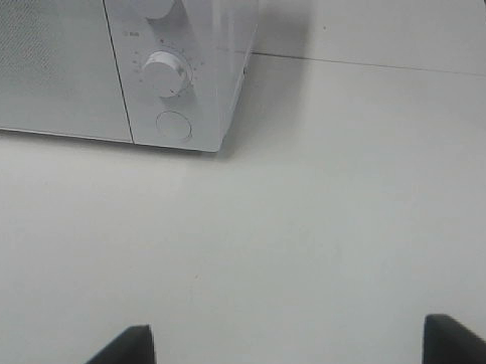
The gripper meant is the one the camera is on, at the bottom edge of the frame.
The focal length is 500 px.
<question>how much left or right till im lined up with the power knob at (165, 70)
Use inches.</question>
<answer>The arm's lateral step to align the jaws with the power knob at (165, 70) is 3.8in left.</answer>
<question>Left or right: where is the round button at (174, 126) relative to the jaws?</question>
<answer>With the gripper as reference, the round button at (174, 126) sits to the left.</answer>
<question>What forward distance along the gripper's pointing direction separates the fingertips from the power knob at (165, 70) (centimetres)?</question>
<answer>Looking down the gripper's axis, the fingertips are behind the power knob at (165, 70) by 36.7cm.</answer>
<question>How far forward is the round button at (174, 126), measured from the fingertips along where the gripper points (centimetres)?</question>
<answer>Along the tool axis, the round button at (174, 126) sits beyond the tool tip by 41.7cm.</answer>
